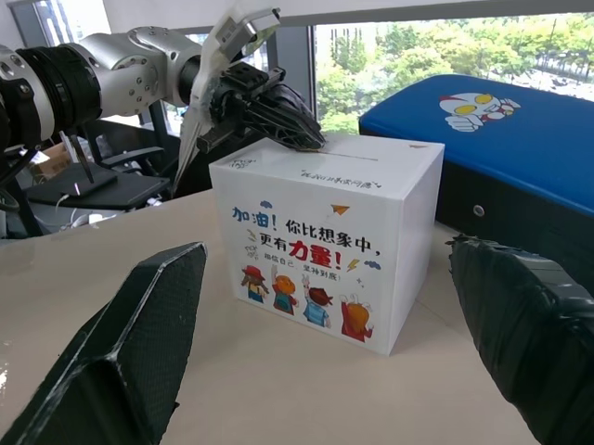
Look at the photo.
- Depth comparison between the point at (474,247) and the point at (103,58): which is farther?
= point at (103,58)
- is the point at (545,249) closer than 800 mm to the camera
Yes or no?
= yes
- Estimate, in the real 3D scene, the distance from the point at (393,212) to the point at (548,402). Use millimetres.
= 164
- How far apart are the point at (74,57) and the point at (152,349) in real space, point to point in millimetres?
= 288
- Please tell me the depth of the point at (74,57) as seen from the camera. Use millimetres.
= 272
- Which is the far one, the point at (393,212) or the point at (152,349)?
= point at (393,212)
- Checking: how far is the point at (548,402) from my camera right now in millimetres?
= 65
